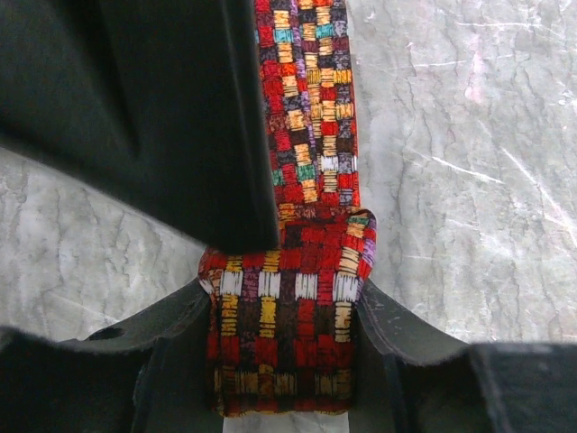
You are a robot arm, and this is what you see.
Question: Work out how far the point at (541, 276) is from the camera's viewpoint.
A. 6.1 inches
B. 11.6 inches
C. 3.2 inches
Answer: A.

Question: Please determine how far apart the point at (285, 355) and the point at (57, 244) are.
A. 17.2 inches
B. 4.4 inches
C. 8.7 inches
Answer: B.

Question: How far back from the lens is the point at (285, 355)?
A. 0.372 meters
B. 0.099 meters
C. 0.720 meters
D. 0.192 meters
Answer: B.

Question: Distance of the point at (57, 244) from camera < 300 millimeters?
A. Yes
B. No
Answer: A.

